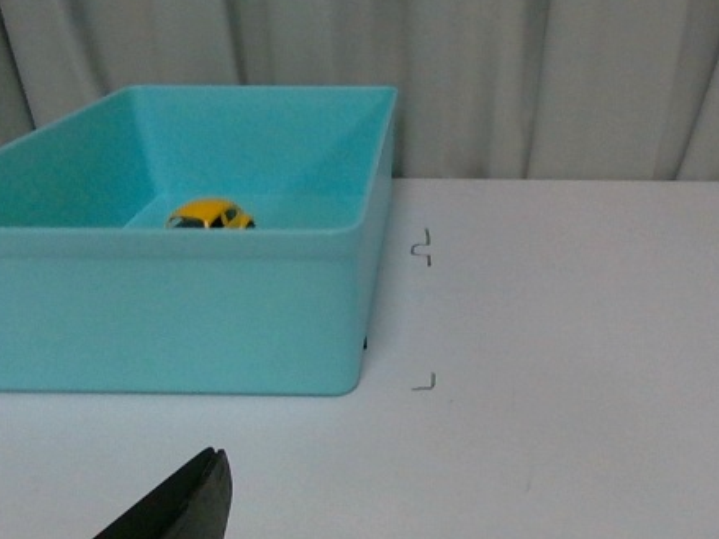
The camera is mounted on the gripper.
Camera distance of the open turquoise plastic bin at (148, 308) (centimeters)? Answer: about 34.8 cm
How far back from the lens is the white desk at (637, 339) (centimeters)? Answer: about 42.2 cm
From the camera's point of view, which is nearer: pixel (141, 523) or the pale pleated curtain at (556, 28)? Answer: pixel (141, 523)
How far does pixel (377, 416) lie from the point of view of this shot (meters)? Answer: about 0.363 m
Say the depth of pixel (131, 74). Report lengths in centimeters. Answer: about 62.7 cm
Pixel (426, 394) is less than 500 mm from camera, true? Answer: yes
